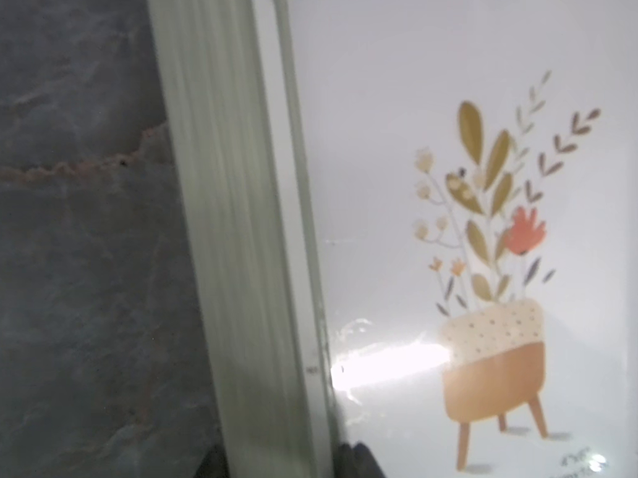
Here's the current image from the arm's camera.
depth to the spot at (502, 43): 9.6 cm
camera proximity the spot at (418, 301) vs the spot at (223, 131): the spot at (223, 131)
range the spot at (259, 362) to the spot at (418, 301): 4.1 cm
point-to-point distance the spot at (502, 43)–the spot at (247, 367): 8.8 cm
